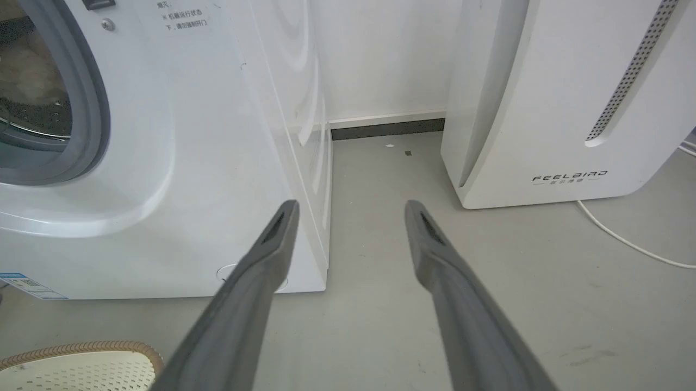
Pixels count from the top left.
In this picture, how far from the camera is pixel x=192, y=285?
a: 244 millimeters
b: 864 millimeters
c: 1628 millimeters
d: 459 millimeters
d
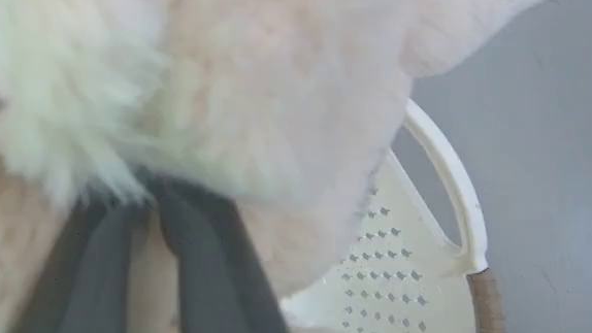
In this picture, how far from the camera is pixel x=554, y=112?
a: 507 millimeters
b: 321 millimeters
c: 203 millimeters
a
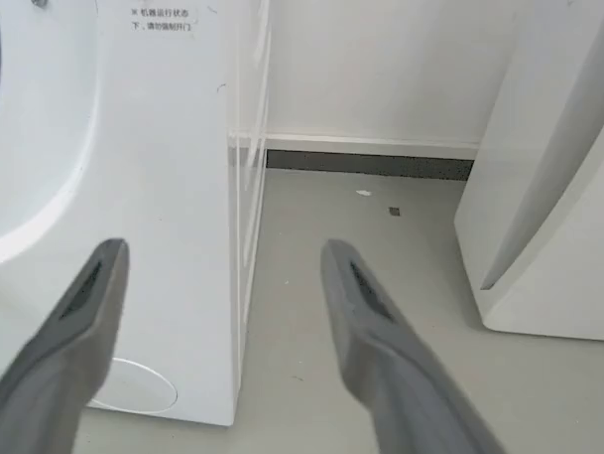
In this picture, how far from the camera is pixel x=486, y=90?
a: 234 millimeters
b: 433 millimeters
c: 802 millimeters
c
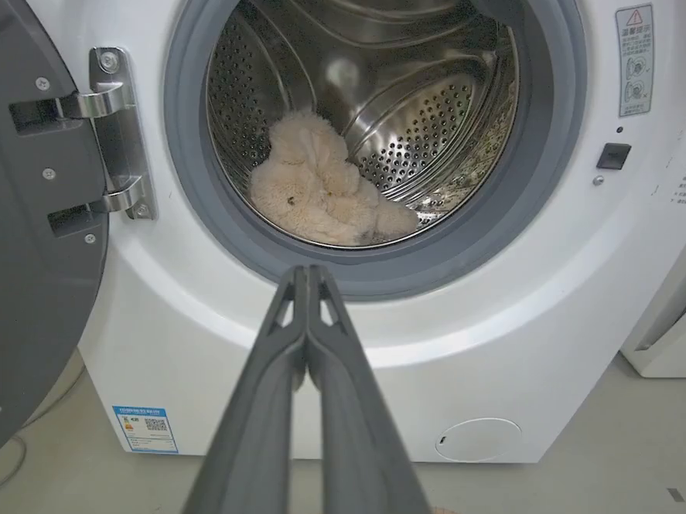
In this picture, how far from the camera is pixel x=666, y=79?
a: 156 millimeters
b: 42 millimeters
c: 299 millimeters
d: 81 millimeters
c
